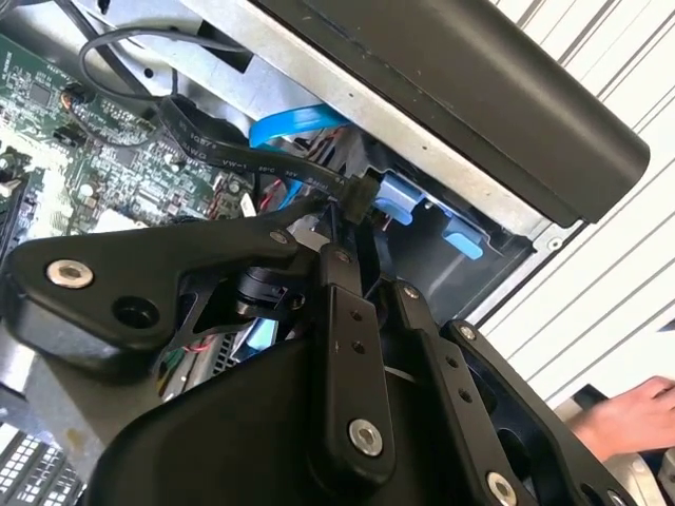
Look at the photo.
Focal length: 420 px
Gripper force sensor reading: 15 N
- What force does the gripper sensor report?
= The gripper force sensor reports 15 N.
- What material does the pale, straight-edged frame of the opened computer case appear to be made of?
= Bare metal
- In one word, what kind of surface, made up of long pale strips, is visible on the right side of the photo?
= Slats
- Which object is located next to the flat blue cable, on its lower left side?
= A black cable with white printed lettering is next to the flat blue cable.
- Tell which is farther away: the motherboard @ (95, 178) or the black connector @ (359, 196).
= motherboard
